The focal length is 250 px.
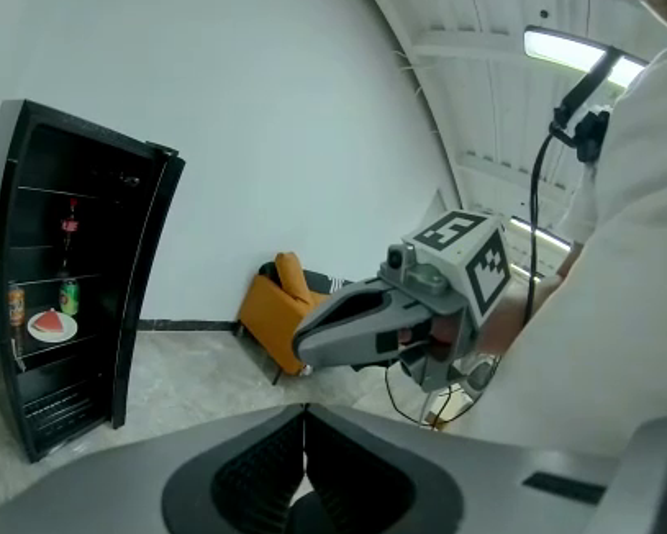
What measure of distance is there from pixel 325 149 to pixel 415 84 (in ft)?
3.755

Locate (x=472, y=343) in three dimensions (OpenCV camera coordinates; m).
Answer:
(0.124, 0.065, 0.200)

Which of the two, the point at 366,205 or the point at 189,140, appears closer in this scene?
the point at 189,140

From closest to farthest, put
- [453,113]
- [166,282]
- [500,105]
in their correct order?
1. [166,282]
2. [500,105]
3. [453,113]

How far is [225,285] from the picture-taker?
4.916 ft

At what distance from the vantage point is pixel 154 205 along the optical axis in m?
0.533

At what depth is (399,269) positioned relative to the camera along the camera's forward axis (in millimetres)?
214

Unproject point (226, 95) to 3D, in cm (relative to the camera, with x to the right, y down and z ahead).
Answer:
(-49.0, -83.8, 100.6)

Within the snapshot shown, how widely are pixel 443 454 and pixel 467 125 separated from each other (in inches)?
115.63

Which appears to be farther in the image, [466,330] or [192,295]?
[192,295]

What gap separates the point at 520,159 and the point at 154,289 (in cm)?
336.3

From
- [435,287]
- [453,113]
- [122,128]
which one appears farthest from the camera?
[453,113]

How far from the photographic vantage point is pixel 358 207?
6.771 ft

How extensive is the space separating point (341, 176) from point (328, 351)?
1.772 m

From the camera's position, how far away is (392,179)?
224.1 centimetres

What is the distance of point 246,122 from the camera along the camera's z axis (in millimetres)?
1138

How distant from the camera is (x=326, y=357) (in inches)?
6.82

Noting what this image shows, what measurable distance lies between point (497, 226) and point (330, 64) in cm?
164.1

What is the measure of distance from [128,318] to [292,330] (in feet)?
3.189

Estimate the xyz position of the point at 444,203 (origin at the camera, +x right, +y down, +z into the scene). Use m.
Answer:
(1.567, -0.894, 3.345)

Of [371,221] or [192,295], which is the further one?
[371,221]

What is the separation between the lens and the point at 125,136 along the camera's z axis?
0.395 meters

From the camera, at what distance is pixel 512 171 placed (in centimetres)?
242.0
